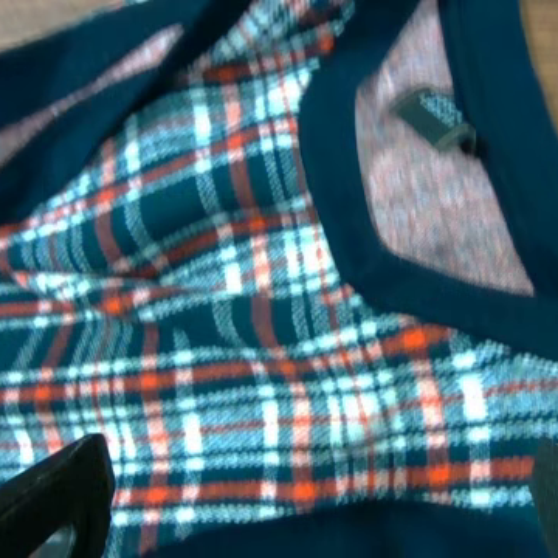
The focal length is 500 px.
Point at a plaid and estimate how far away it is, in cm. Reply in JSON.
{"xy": [148, 318], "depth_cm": 17.5}
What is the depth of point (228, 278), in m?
0.17
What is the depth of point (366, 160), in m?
0.18
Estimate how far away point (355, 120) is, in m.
0.18
